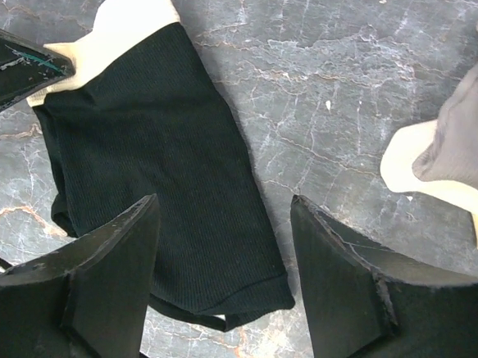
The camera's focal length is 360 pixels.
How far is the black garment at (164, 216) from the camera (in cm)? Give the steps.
Actual size ≈ 19.2 cm
Opposite edges: (101, 74), (214, 327)
Apparent size = √((214 - 101)² + (327 - 74)²) = 277 px
Depth = focal length · actual size / apparent size = 360 · 19.2 / 277 = 25.0 cm
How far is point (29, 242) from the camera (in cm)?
28.5
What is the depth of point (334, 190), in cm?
23.6
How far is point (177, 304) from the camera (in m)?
0.235
